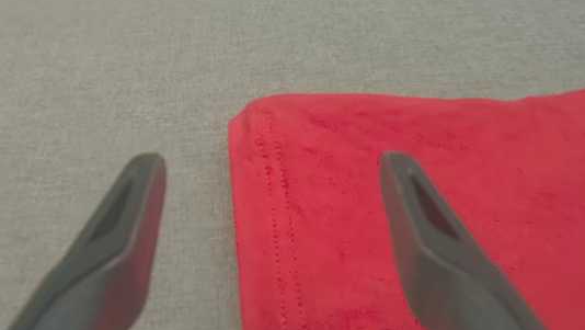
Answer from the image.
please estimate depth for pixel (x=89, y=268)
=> 3.0 in
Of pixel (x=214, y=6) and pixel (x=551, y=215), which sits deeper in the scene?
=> Pixel (x=214, y=6)
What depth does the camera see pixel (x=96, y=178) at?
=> 8.2 in
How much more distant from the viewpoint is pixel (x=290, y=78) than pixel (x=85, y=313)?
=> 6.7 in
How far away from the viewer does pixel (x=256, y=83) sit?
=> 9.5 in
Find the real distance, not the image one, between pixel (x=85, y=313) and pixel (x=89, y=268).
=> 0.3 in
